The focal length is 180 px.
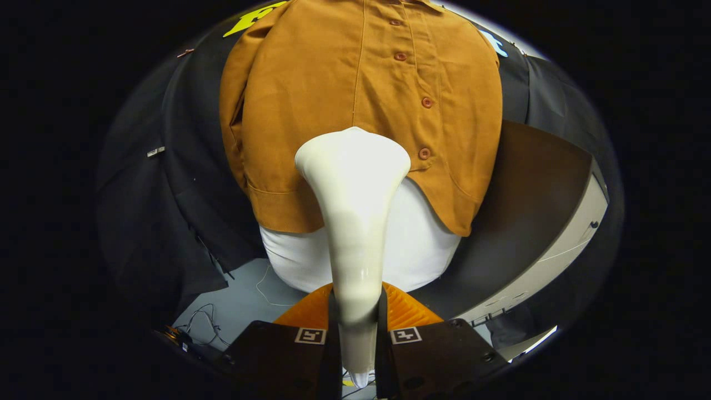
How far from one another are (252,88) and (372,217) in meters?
0.206

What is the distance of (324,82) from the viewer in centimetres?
14.8

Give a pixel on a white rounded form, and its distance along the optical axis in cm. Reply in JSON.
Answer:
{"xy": [422, 250], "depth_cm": 25.5}

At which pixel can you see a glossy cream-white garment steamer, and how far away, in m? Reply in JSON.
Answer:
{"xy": [353, 223], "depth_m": 0.110}

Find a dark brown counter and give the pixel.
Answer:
(534, 183)

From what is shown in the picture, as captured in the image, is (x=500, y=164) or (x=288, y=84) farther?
(x=500, y=164)

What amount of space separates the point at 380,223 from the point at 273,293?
126.5 cm

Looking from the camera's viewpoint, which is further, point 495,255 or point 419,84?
point 495,255

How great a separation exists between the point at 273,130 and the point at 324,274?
25.4 centimetres

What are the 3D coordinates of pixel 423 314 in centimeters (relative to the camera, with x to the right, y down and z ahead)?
(3.8, 7.3, 8.5)

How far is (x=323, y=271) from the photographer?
0.276 metres

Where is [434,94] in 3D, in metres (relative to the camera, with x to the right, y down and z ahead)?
(0.089, -0.154, 0.162)

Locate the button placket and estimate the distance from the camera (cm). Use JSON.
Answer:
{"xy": [425, 103], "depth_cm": 16.7}

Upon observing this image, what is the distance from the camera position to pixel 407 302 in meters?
0.102

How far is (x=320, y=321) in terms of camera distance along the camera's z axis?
81mm

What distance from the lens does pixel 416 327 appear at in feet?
0.217

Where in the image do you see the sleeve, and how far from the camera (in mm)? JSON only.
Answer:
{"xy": [236, 123], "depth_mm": 180}

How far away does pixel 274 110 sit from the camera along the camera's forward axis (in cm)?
15.4

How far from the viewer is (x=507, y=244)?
0.587ft

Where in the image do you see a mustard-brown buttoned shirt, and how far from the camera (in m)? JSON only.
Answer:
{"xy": [333, 100], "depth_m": 0.161}

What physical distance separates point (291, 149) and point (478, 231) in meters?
0.299

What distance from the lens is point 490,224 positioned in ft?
0.723

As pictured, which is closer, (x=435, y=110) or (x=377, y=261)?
(x=377, y=261)
